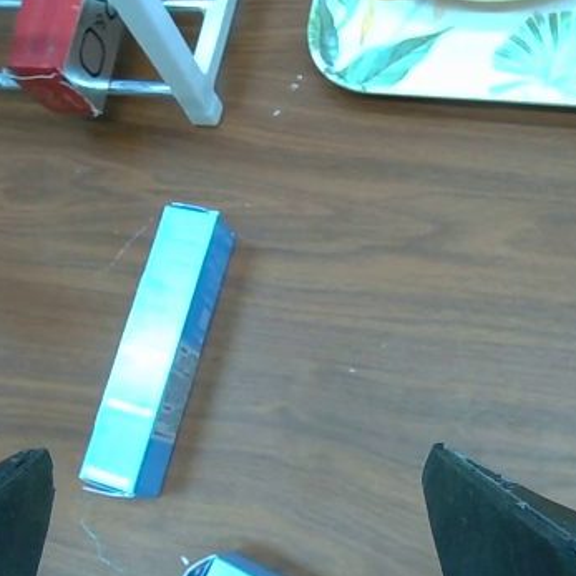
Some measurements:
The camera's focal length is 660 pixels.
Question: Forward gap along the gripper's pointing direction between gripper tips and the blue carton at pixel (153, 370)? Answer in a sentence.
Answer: Along the tool axis, the blue carton at pixel (153, 370) sits beyond the tool tip by 143 mm.

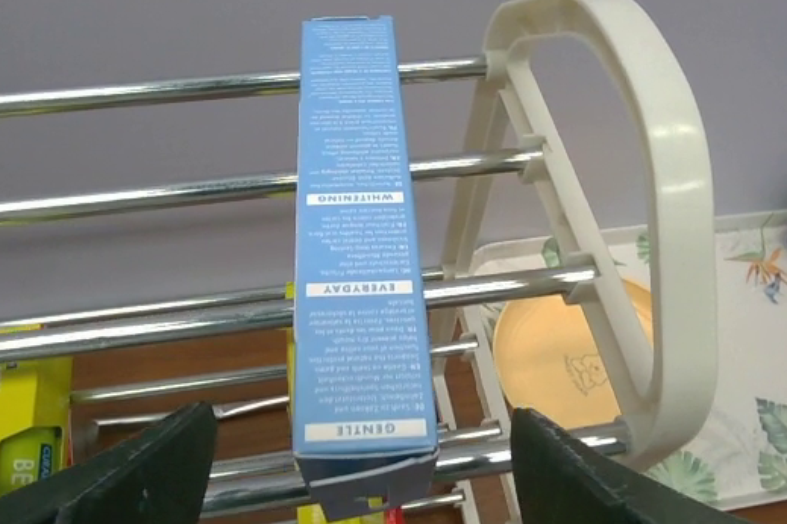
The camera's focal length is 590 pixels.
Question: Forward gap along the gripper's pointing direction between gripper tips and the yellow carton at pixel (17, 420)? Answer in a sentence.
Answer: Along the tool axis, the yellow carton at pixel (17, 420) sits beyond the tool tip by 81 mm.

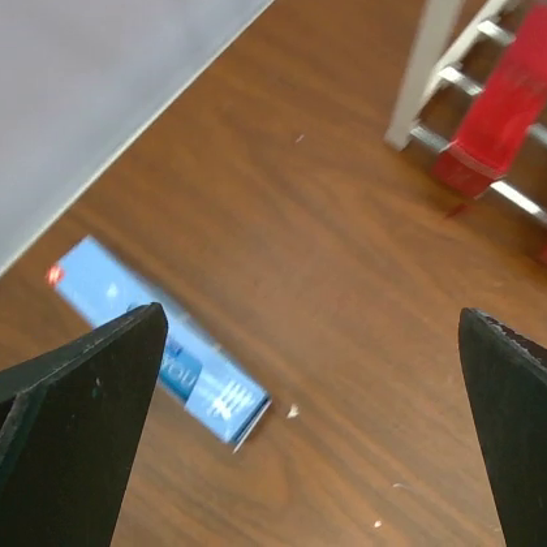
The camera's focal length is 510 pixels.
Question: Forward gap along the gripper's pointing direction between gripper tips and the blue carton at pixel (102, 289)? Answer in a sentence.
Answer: Along the tool axis, the blue carton at pixel (102, 289) sits beyond the tool tip by 114 mm.

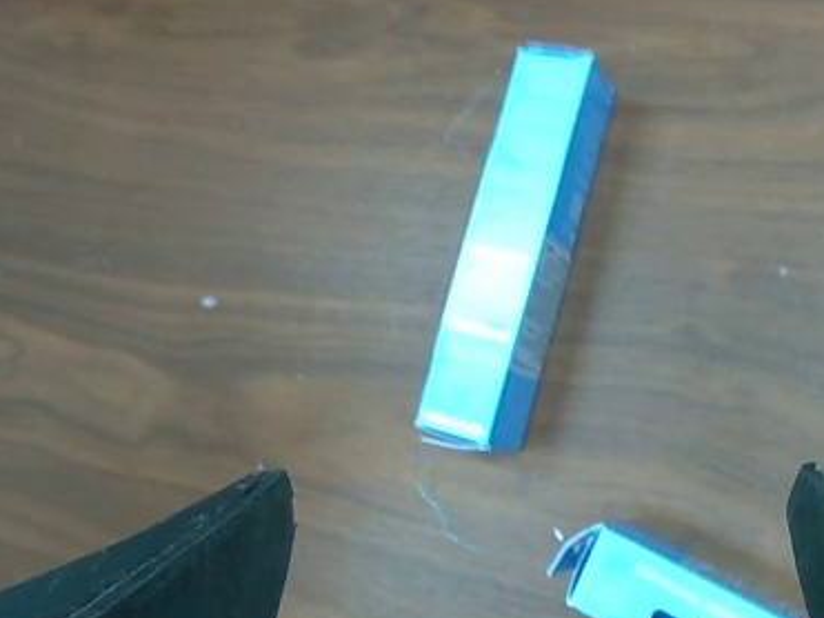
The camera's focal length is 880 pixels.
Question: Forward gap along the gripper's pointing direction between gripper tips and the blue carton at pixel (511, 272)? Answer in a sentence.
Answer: Along the tool axis, the blue carton at pixel (511, 272) sits beyond the tool tip by 168 mm.

